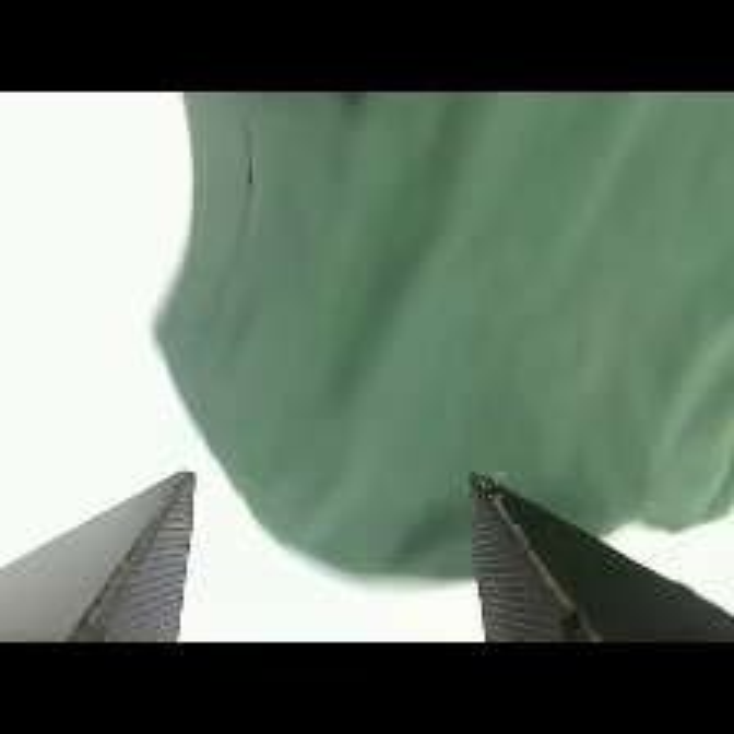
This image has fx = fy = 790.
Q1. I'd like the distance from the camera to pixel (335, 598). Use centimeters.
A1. Depth: 42.4 cm.

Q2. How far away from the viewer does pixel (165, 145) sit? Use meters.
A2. Approximately 0.291 m.

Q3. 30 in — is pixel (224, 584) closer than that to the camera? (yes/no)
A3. Yes

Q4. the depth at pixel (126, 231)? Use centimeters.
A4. I'd say 29.8 cm.

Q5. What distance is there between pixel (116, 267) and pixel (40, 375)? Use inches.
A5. Around 2.1 in, point to point.

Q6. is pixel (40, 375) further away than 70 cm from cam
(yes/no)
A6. No

